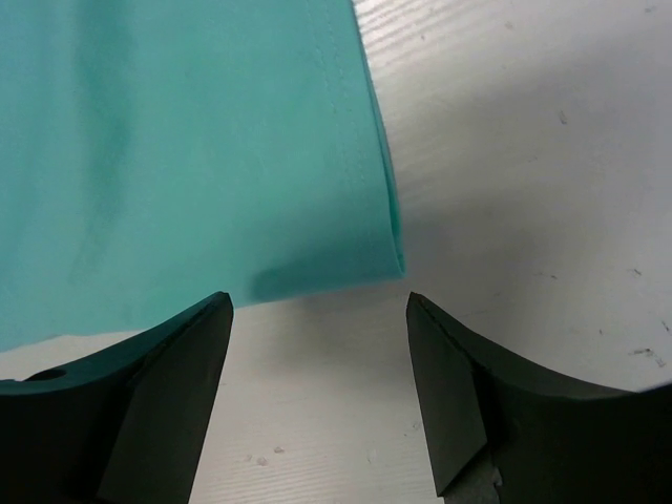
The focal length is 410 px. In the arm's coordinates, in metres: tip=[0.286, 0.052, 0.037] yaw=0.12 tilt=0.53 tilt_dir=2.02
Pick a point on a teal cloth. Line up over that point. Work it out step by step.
Teal cloth: at (194, 147)
Where the gripper would land: (333, 272)
Error right in the picture: about -0.056 m
Error up in the picture: about 0.050 m
Picture right, in the arm's axes = (cos(yaw), sin(yaw)) = (cos(0.12), sin(0.12)) = (0.993, 0.120)
Picture up, in the arm's axes = (-sin(yaw), cos(yaw)) = (-0.120, 0.993)
Move = error right * picture right + error up * picture up = -0.056 * (0.993, 0.120) + 0.050 * (-0.120, 0.993) = (-0.062, 0.043) m
Goal = tip + move = (0.286, 0.052) + (-0.062, 0.043) = (0.224, 0.095) m
Distance to move = sqrt((-0.062)^2 + 0.043^2) = 0.075 m
Lined up already (within 0.02 m)? 0.075 >= 0.02, so no
